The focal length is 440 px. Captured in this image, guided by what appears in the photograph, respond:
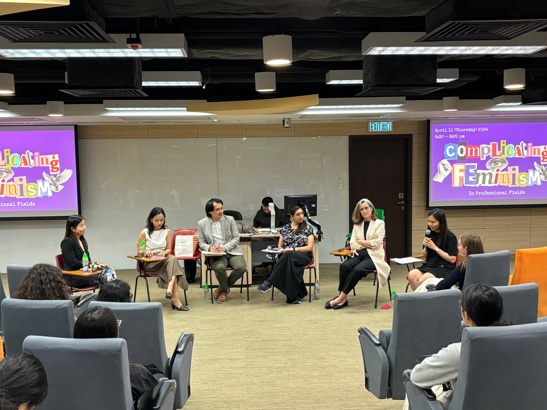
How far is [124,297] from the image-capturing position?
2.99m

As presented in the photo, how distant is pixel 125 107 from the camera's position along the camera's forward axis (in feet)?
21.3

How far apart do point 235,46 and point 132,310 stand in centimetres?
295

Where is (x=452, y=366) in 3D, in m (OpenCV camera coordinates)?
(0.87, 0.79, 2.18)

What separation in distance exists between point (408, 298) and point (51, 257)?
7.45m

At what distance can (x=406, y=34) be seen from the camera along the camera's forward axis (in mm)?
3826

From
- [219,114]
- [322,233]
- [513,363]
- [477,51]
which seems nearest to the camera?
[513,363]

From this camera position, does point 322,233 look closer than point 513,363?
No

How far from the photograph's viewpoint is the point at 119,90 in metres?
4.59

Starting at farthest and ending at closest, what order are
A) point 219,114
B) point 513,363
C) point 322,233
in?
1. point 322,233
2. point 219,114
3. point 513,363

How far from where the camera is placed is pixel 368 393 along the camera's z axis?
11.5 ft

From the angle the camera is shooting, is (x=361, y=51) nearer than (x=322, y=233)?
Yes

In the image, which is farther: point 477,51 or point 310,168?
point 310,168

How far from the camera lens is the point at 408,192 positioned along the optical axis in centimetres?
869

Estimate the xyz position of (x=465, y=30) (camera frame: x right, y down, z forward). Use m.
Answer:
(1.44, -1.31, 3.34)

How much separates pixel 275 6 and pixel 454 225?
21.5ft

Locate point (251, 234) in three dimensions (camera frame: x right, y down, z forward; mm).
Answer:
(-335, 448, 6664)

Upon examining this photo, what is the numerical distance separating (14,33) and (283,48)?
6.99 ft

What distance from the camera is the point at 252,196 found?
27.8ft

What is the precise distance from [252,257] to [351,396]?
13.0 feet

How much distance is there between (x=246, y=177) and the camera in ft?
27.8

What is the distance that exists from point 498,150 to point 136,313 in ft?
26.3

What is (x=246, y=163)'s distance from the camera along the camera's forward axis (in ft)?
27.7
